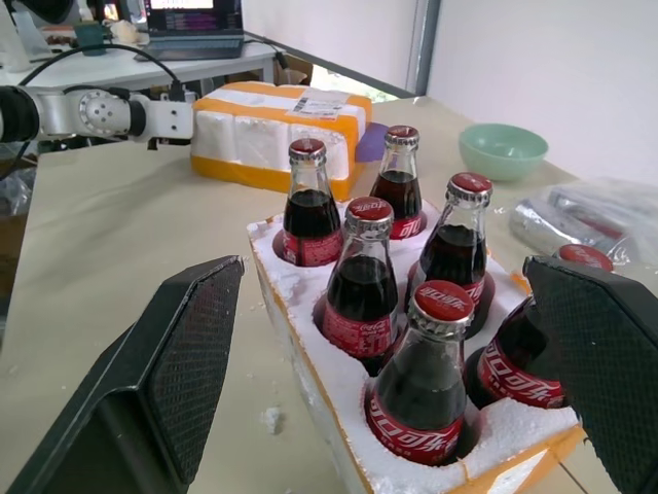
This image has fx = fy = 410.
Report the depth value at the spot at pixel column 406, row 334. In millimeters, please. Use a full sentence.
Seen from the camera, the spot at pixel column 406, row 334 lies at a depth of 191 mm.

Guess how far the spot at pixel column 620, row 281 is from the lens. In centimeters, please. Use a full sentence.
Along the camera's viewing axis, the spot at pixel column 620, row 281 is 7.5 cm out.

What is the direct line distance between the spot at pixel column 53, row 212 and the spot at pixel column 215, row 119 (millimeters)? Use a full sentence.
The direct distance between the spot at pixel column 53, row 212 and the spot at pixel column 215, row 119 works out to 258 mm.

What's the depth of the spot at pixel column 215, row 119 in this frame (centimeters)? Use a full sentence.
The spot at pixel column 215, row 119 is at a depth of 54.7 cm.

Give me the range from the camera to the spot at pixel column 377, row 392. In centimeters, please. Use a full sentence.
Relative to the camera, the spot at pixel column 377, row 392 sits at a depth of 21.5 cm.

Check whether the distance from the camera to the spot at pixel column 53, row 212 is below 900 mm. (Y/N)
Y

